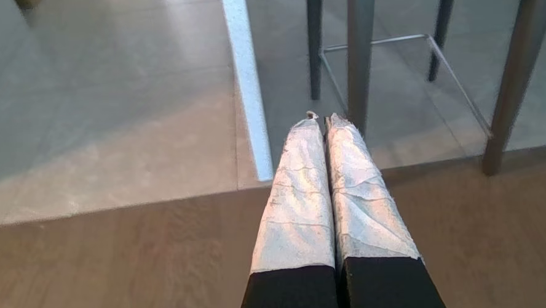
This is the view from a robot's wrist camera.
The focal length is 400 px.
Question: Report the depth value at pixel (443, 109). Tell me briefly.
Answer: The camera sees pixel (443, 109) at a depth of 121 centimetres.

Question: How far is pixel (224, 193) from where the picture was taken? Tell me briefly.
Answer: Pixel (224, 193) is at a depth of 107 centimetres.

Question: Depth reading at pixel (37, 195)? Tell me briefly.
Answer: From where the picture was taken, pixel (37, 195) is about 114 centimetres away.

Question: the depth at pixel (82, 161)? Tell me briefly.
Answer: Pixel (82, 161) has a depth from the camera of 122 centimetres.

